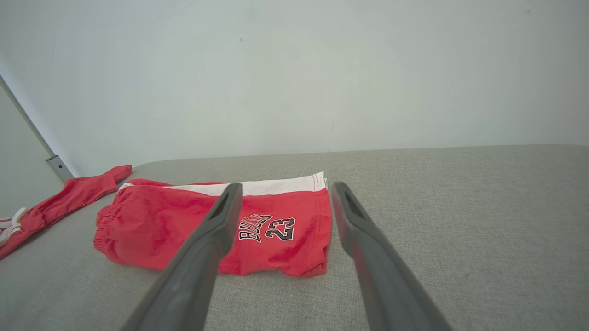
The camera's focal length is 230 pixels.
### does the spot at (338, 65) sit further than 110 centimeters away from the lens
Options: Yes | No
No

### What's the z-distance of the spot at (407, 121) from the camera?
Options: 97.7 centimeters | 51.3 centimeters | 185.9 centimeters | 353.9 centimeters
51.3 centimeters

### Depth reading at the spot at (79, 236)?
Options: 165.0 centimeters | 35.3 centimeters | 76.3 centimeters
35.3 centimeters

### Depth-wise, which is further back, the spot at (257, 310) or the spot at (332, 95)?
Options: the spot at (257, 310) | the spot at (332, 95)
the spot at (332, 95)

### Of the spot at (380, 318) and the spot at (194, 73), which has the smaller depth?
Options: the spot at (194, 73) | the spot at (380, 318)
the spot at (380, 318)

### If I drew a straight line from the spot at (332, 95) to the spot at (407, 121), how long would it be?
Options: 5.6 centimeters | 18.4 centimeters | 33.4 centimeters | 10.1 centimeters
18.4 centimeters

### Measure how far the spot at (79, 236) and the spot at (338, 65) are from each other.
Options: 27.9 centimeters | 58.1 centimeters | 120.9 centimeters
58.1 centimeters

